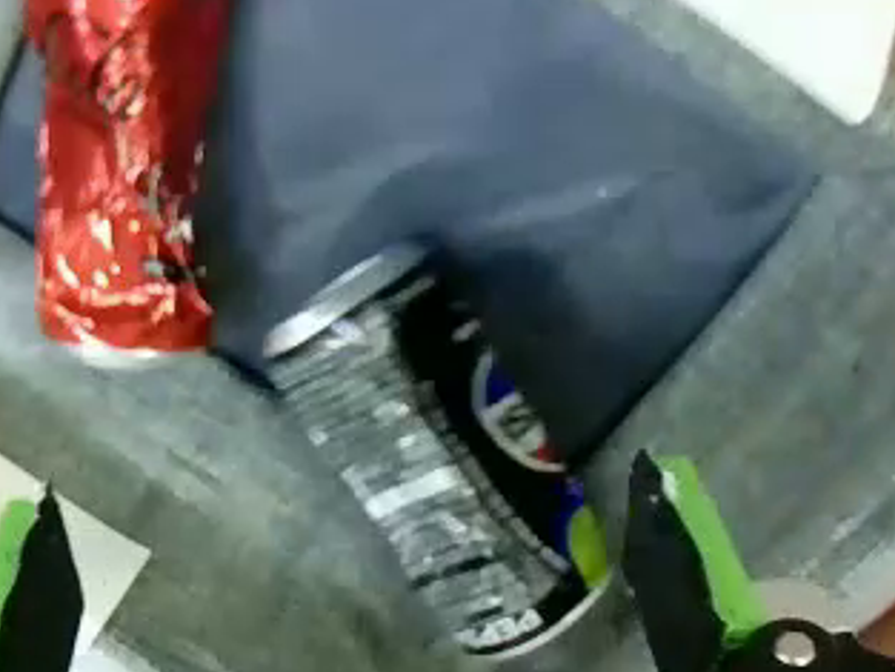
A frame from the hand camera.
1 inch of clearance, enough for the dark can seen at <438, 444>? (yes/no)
no
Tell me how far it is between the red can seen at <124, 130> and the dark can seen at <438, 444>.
Around 11.8 centimeters.
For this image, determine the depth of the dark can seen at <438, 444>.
Its depth is about 27.9 centimeters.
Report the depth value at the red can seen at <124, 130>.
About 25.3 centimeters.
